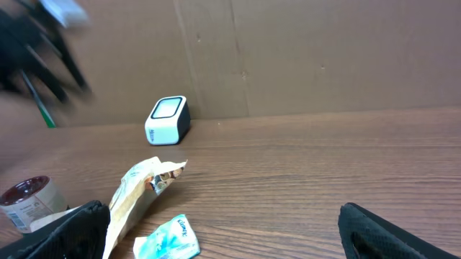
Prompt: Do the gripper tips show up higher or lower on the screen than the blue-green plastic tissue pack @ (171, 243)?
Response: higher

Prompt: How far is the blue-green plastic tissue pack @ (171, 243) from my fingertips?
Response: 226 mm

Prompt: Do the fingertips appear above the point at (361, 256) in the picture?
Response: yes

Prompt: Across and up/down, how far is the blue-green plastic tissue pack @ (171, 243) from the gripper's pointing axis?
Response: left: 70 mm, down: 173 mm

